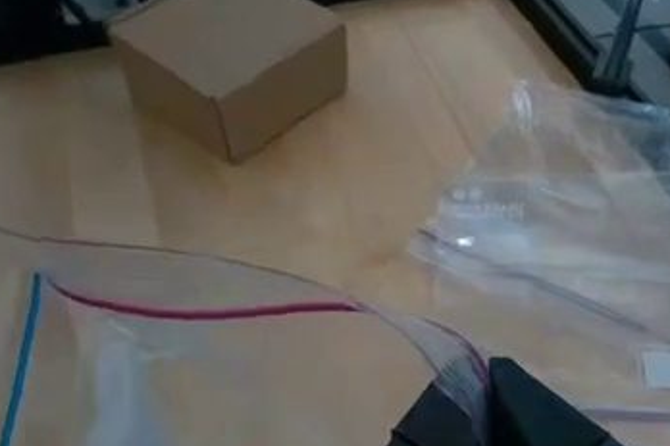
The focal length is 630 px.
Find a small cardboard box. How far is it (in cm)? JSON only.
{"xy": [228, 45], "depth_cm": 37.1}
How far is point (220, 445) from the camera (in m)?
0.287
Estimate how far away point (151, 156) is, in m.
0.388
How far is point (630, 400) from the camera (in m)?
0.306
